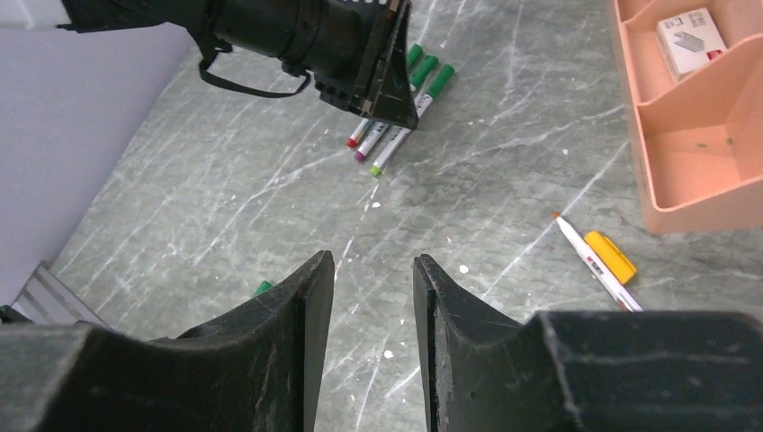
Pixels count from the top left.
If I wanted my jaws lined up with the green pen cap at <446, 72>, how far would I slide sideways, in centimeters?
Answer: Right by 6.5 centimeters.
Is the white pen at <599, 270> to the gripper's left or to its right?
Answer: Right.
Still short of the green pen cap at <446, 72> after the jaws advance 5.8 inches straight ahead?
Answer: Yes.
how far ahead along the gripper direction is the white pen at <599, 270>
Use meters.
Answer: 0.066 meters.
